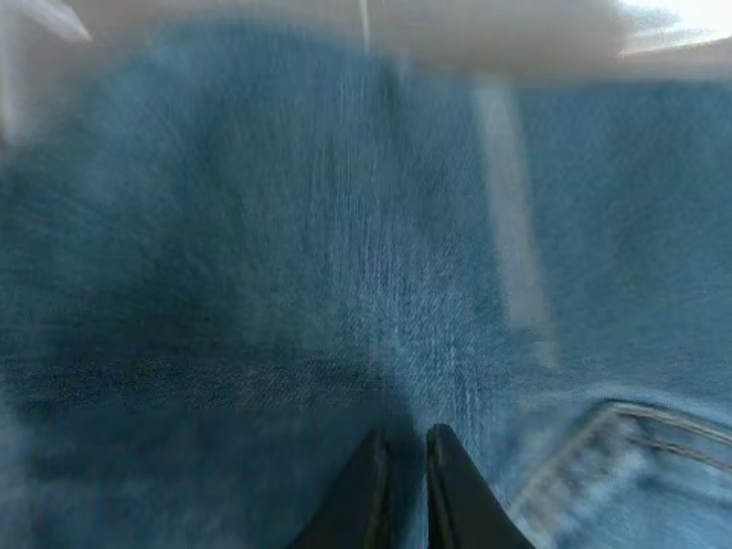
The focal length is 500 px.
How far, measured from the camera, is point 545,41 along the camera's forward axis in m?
0.229

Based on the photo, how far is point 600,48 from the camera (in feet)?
0.774

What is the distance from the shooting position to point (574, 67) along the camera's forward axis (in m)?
0.239

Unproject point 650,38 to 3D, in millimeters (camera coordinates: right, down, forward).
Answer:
(144, -119, 236)

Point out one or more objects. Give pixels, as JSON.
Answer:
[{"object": "jeans", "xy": [383, 229]}]

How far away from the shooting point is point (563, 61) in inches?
9.30

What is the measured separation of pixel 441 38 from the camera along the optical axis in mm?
228

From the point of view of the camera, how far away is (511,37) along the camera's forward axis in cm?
22.6

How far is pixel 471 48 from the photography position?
0.228 m

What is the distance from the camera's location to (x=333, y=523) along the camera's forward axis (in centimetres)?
6.1

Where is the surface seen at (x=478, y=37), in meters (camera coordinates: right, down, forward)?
(0.052, -0.110, 0.225)
